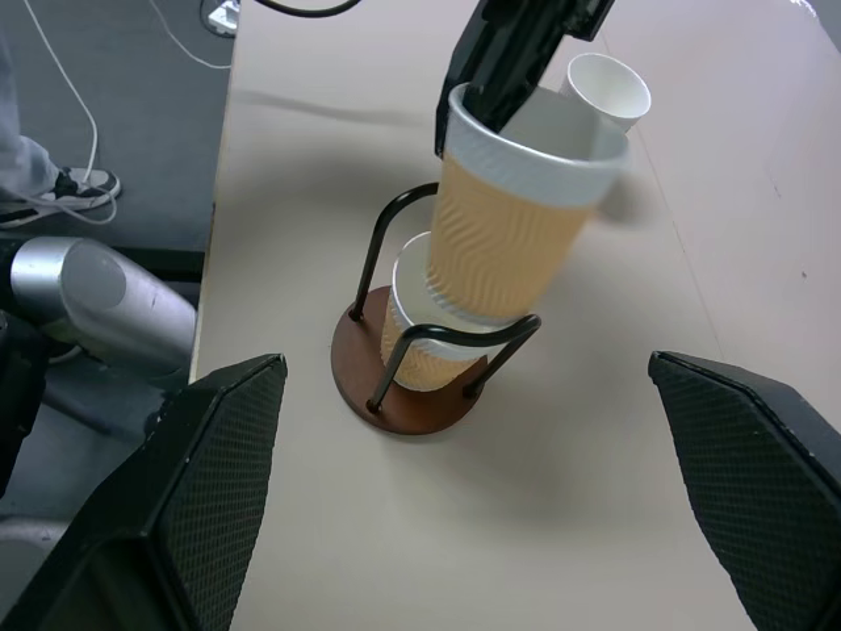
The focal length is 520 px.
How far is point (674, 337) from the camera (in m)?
0.40
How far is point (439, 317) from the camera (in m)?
0.24
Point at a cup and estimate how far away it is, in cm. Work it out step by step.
Pixel: (599, 82)
Endpoints: (568, 64), (646, 110)
Size in pixels = √((646 - 568)² + (110 - 64)²) = 91 px
Real size ≈ 7.5 cm
Distance from the camera = focal length · real size / size in pixels = 520 · 7.5 / 91 = 42.9 cm
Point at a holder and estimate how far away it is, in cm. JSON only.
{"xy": [398, 410], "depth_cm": 31.3}
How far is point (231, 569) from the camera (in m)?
0.07
